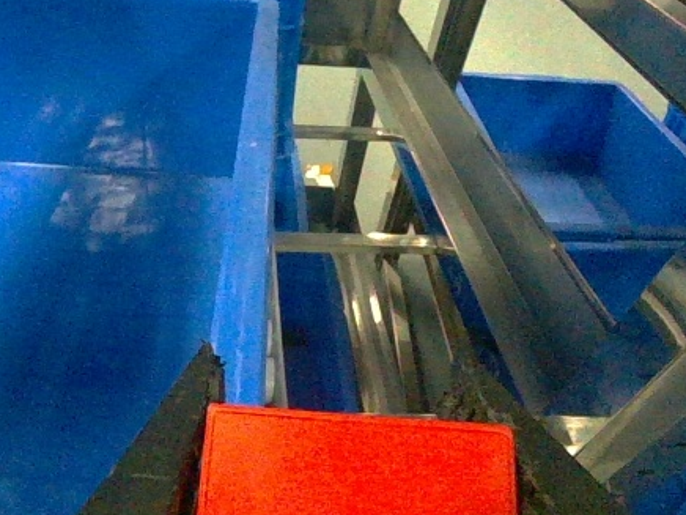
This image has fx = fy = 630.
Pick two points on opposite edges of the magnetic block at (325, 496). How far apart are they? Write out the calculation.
Physical span: about 3.9 cm
Endpoints: (197, 496), (518, 496)
Span in the image = 518 - 197 = 321 px
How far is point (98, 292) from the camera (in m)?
0.469
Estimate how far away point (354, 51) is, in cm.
100.3
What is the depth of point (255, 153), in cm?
30.8
